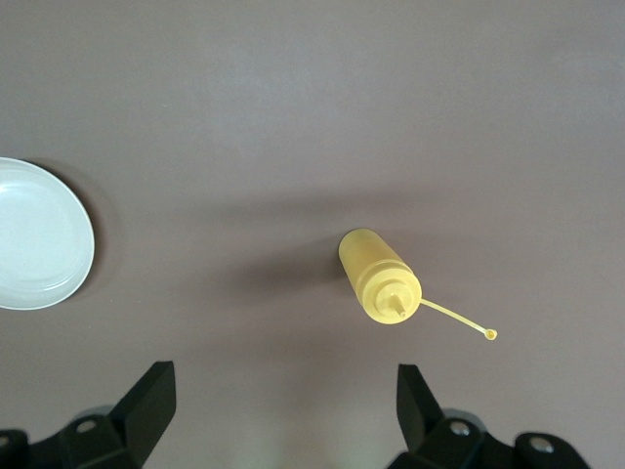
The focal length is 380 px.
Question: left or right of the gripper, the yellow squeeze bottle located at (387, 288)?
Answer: Right

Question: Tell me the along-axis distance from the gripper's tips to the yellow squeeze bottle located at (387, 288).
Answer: 0.191 m

